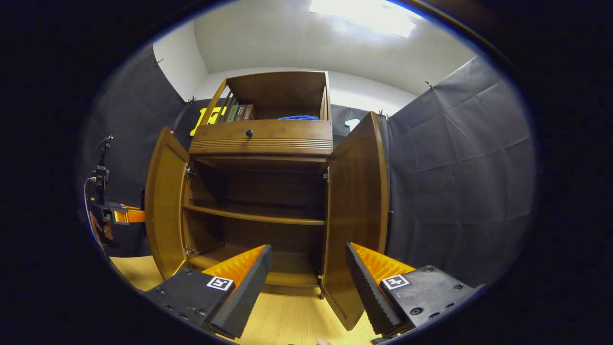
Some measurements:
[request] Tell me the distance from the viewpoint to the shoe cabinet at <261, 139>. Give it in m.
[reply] Roughly 0.50 meters.
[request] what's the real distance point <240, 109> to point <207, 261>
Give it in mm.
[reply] Roughly 937 millimeters.
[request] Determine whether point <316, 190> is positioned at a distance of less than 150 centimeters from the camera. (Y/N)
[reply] Y.
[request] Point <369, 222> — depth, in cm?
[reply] Roughly 21 centimeters.
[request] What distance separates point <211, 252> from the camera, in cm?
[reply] Roughly 55 centimeters.
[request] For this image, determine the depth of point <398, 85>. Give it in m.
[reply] Roughly 2.09 meters.
